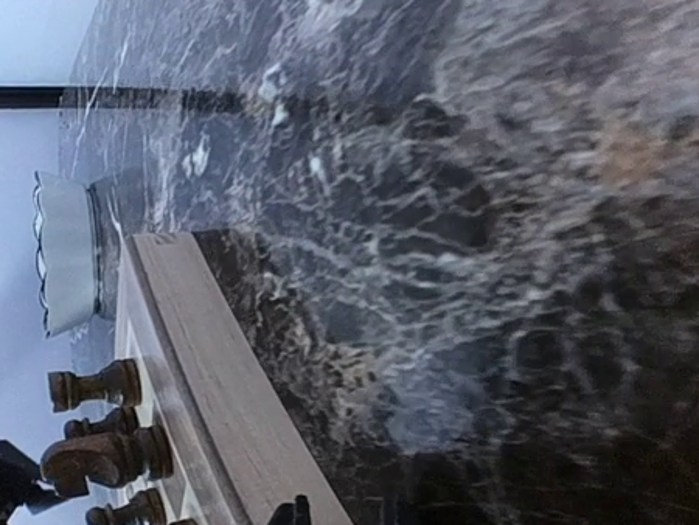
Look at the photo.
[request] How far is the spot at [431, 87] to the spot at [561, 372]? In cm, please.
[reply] approx 4.9cm
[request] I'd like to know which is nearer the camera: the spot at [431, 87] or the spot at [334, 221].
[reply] Pretty sure it's the spot at [431, 87].
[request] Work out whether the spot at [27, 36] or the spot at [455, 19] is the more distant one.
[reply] My answer is the spot at [27, 36].
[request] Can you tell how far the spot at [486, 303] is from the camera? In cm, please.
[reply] Depth: 7.7cm.
